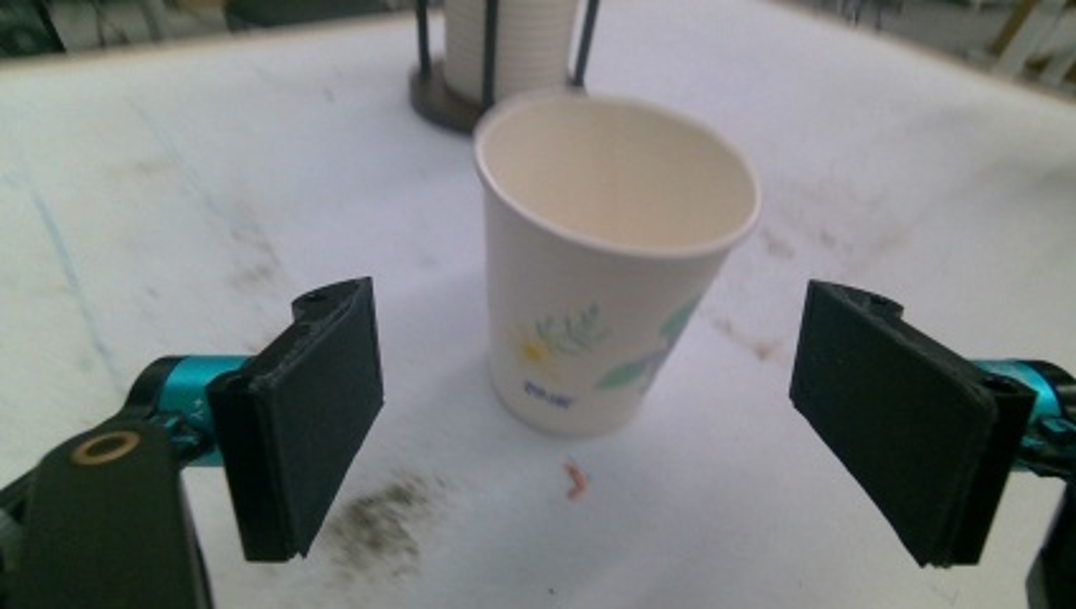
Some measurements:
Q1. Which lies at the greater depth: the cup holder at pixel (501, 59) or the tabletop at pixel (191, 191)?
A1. cup holder

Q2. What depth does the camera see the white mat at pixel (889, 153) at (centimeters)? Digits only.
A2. 34.9

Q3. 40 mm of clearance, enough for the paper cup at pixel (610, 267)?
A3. No

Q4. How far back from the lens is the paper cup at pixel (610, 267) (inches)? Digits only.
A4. 4.5

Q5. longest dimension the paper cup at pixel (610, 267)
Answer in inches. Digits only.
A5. 3.8

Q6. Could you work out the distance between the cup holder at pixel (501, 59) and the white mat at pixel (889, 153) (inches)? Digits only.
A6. 10.0

